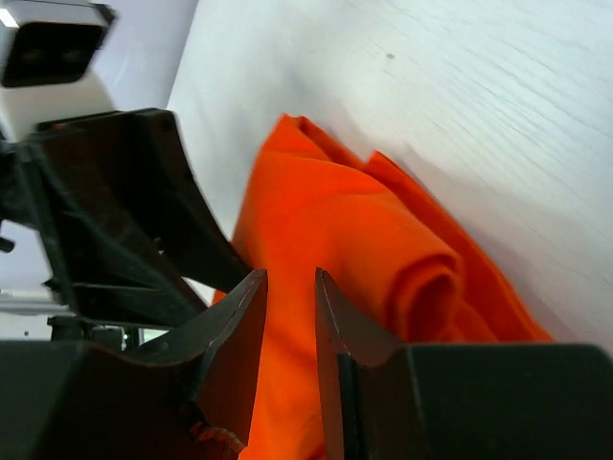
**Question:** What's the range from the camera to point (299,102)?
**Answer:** Approx. 0.277m

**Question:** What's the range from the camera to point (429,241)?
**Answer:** Approx. 0.119m

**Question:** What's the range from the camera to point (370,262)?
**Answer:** Approx. 0.134m

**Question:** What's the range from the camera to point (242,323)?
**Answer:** Approx. 0.094m

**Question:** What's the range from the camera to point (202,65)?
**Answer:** Approx. 0.517m

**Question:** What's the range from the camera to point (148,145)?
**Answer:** Approx. 0.212m

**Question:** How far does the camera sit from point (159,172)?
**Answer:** Approx. 0.215m

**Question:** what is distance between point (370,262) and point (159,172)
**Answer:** Approx. 0.142m

